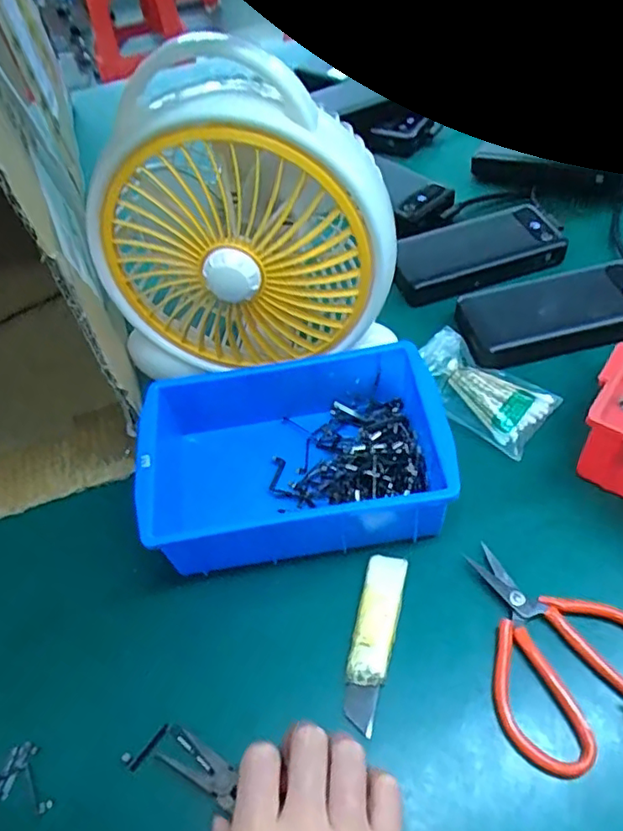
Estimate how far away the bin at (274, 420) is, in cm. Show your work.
Opposite edges: (134, 485), (452, 434)
Real span across the view ≈ 22.1 cm
Span in the image = √((452 - 134)² + (485 - 434)²) = 322 px
Focal length ≈ 620 px
Distance from the camera = focal length × real span / span in the image = 620 × 22.1 / 322 = 42.6 cm
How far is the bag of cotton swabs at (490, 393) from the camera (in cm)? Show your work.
Opposite edges: (419, 350), (538, 429)
Real span across the view ≈ 11.0 cm
Span in the image = √((538 - 419)² + (429 - 350)²) = 143 px
Distance from the camera = focal length × real span / span in the image = 620 × 11.0 / 143 = 47.7 cm
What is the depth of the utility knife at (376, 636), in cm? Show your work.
Opposite edges: (391, 557), (355, 730)
Real span across the view ≈ 10.8 cm
Span in the image = √((391 - 355)² + (730 - 557)²) = 177 px
Distance from the camera = focal length × real span / span in the image = 620 × 10.8 / 177 = 37.8 cm
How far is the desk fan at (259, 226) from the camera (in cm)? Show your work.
Opposite edges: (212, 31), (212, 372)
Real span across the view ≈ 23.8 cm
Span in the image = 372 - 31 = 341 px
Distance from the camera = focal length × real span / span in the image = 620 × 23.8 / 341 = 43.3 cm
